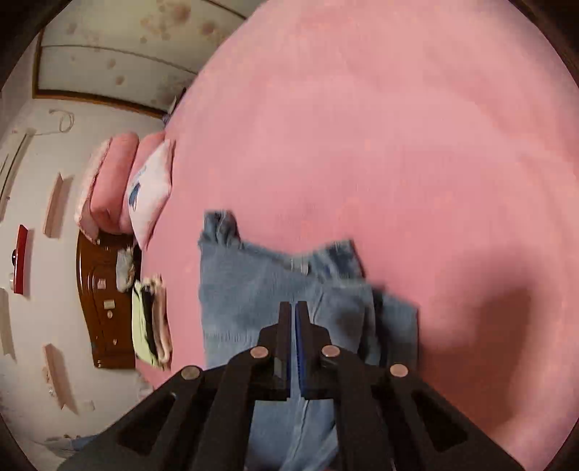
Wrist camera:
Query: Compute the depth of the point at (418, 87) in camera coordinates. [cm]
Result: Approximately 13.2 cm.
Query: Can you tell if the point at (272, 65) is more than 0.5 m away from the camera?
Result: No.
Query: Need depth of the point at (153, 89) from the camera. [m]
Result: Approximately 1.394 m.
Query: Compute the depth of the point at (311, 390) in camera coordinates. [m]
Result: Approximately 0.064 m.
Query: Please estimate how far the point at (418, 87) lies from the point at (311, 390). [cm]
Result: Approximately 22.8 cm.
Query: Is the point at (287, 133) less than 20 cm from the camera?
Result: No.
